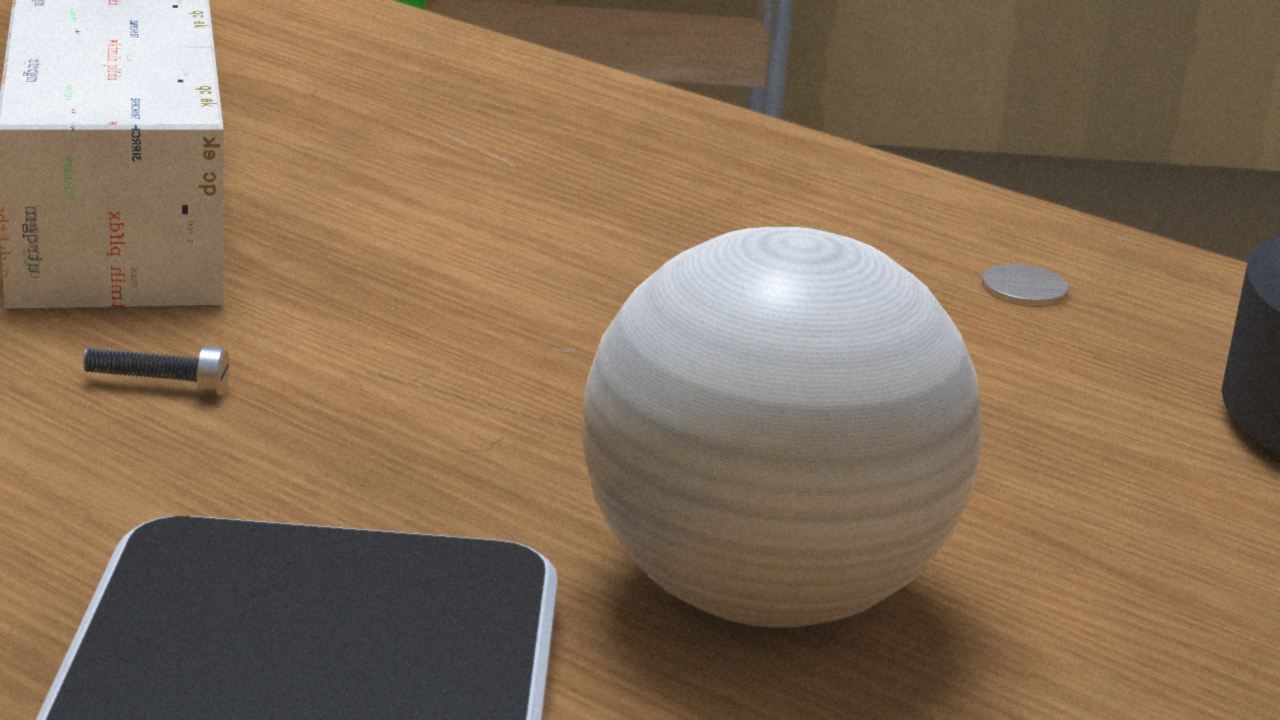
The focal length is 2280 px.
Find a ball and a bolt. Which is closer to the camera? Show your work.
Ball: pixel (782, 426), depth ≈ 34.1 cm
Bolt: pixel (165, 366), depth ≈ 43.6 cm
Depths: 34.1 < 43.6
Answer: ball
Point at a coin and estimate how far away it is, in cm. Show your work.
Pixel: (1025, 285)
Opposite edges: (981, 280), (1068, 290)
Size in the image = √((1068 − 981)² + (290 − 280)²) = 88 px
Real size ≈ 2.0 cm
Distance from the camera = focal length × real size / size in the image = 2280 × 2.0 / 88 = 51.8 cm
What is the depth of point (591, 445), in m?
0.364
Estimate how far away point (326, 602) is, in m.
0.361
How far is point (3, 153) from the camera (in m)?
0.451
